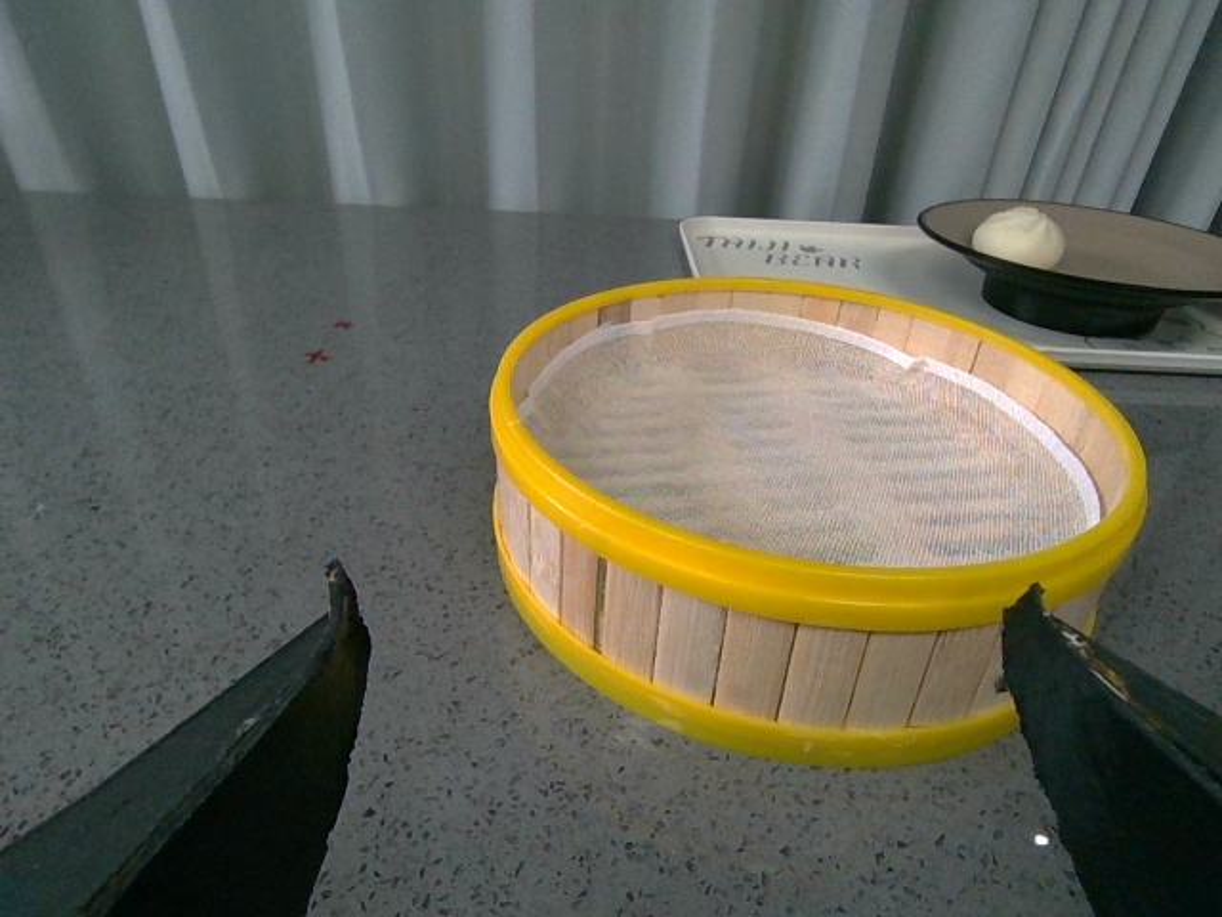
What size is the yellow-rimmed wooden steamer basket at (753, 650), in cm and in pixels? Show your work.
Physical size ≈ 17.0 cm
Edge pixels: (497, 460), (1104, 582)
Apparent size = sqrt((1104 - 497)^2 + (582 - 460)^2) = 619 px
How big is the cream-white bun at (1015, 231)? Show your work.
Physical size ≈ 5.4 cm
Edge pixels: (982, 223), (1065, 245)
Apparent size = sqrt((1065 - 982)^2 + (245 - 223)^2) = 86 px
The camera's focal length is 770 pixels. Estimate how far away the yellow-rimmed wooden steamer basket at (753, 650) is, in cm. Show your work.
Depth = focal length * physical size / apparent size = 770 * 17.0 / 619 = 21.1 cm
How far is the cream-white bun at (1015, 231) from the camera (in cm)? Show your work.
Depth = focal length * physical size / apparent size = 770 * 5.4 / 86 = 48.3 cm
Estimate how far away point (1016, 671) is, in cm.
9.6
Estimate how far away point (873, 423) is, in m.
0.32
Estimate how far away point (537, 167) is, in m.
0.69
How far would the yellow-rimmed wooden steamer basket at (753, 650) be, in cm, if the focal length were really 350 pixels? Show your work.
Depth = focal length * physical size / apparent size = 350 * 17.0 / 619 = 9.6 cm
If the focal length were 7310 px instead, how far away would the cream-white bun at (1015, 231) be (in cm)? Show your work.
Depth = focal length * physical size / apparent size = 7310 * 5.4 / 86 = 459.0 cm
